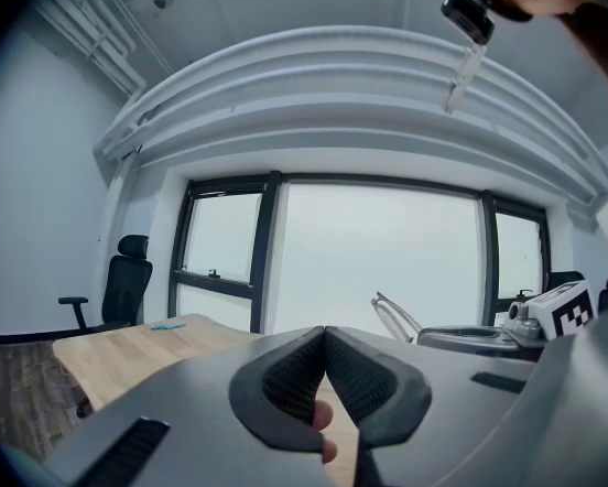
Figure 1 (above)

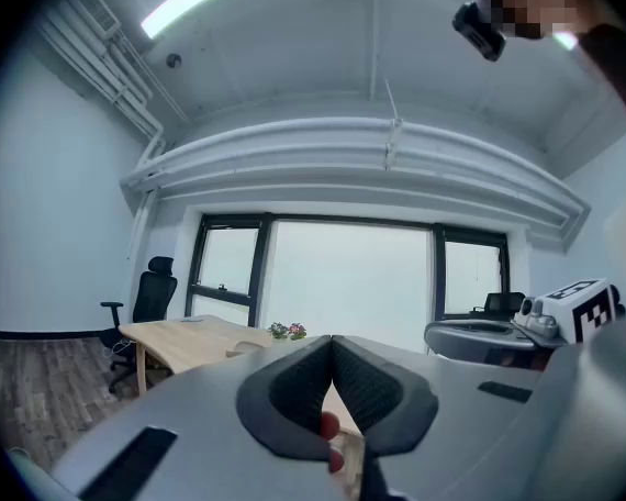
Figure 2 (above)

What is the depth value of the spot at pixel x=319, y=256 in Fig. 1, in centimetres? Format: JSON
{"value_cm": 110.8}
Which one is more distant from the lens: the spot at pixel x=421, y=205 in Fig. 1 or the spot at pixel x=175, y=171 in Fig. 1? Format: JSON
{"value": "spot at pixel x=175, y=171 in Fig. 1"}
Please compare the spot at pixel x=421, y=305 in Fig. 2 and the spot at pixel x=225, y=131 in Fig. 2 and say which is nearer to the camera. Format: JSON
{"value": "spot at pixel x=225, y=131 in Fig. 2"}
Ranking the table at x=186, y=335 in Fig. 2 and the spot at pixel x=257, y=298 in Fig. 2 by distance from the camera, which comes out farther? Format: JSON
{"value": "spot at pixel x=257, y=298 in Fig. 2"}
